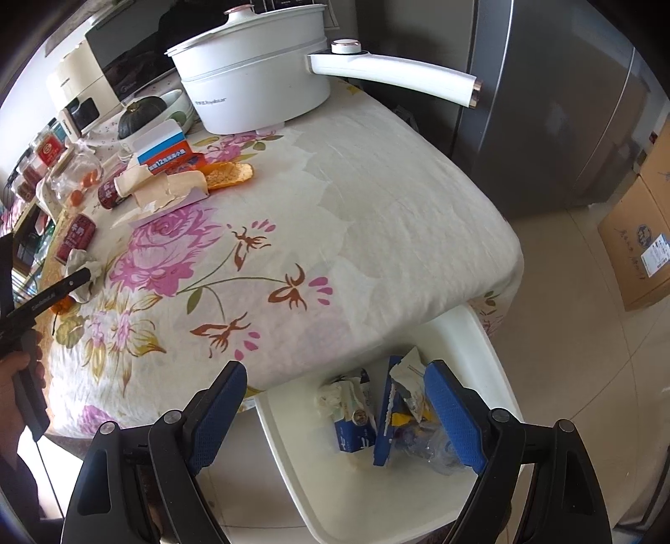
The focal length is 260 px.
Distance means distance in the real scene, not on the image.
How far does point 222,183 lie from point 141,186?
12.7 cm

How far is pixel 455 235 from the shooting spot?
0.673 feet

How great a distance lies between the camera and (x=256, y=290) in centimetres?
20.3

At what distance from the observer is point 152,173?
221 millimetres

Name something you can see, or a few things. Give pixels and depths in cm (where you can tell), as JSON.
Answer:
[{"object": "paper wad", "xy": [78, 260]}, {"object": "white bin", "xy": [292, 468], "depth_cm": 19.5}, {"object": "grey fridge", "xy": [544, 104]}]

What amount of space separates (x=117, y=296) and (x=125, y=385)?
109mm

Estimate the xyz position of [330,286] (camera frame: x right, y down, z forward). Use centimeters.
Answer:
(-0.5, -0.6, 19.7)

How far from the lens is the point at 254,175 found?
264mm

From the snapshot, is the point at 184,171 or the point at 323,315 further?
the point at 184,171

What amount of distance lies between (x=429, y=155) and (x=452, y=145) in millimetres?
202

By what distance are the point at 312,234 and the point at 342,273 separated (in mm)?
47

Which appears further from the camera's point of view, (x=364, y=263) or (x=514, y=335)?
(x=514, y=335)

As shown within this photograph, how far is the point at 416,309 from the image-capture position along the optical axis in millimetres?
183

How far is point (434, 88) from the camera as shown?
0.19 m

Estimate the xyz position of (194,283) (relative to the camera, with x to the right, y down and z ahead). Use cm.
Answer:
(-13.2, -1.1, 21.3)

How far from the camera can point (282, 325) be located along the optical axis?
0.19 meters

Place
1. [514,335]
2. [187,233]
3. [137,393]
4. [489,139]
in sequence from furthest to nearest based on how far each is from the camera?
[514,335] → [489,139] → [187,233] → [137,393]

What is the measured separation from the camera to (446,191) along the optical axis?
0.23m
